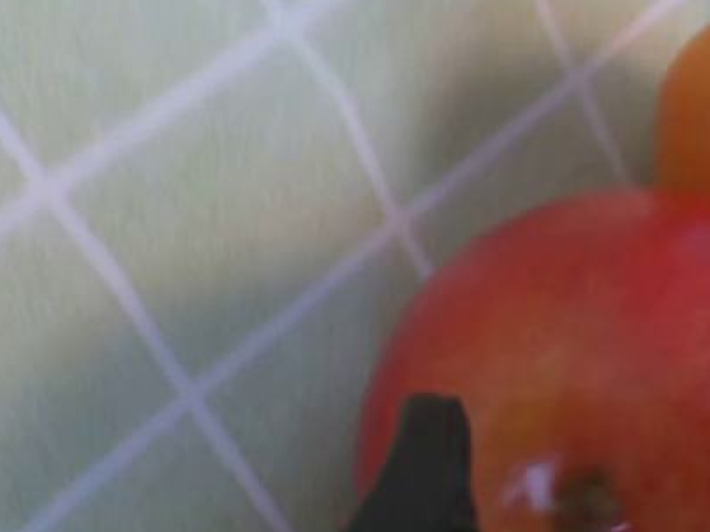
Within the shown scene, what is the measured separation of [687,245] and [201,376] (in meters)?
0.080

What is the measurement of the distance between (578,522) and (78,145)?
0.303 feet

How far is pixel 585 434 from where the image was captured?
0.137 meters

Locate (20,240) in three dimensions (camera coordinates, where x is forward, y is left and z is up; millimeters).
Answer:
(163, 50, 4)

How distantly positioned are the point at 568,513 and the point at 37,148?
9.4cm

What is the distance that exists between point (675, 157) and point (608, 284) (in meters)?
0.064

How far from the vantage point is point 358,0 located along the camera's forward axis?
0.186 meters

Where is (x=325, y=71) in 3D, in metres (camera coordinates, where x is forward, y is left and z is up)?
(0.184, 0.005, 0.034)

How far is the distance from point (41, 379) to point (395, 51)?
8.2 cm

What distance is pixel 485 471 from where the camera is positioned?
0.141m

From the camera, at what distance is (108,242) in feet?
0.553

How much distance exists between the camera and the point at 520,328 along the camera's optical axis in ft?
0.470

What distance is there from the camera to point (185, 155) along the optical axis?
6.83 inches

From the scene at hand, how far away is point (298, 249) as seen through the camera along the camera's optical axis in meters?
0.183

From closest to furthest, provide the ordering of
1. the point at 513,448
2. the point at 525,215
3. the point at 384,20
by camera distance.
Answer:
1. the point at 513,448
2. the point at 525,215
3. the point at 384,20

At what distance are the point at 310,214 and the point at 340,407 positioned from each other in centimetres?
3.5

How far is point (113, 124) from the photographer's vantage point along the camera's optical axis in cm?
16.8

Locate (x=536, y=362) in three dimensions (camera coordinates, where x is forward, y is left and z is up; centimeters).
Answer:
(14.1, -2.4, -1.3)

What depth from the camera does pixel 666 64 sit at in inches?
8.65

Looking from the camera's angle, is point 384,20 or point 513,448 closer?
point 513,448

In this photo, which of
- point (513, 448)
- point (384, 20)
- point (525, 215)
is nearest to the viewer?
point (513, 448)

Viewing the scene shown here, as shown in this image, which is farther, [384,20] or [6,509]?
[384,20]

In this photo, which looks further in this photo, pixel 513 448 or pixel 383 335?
pixel 383 335
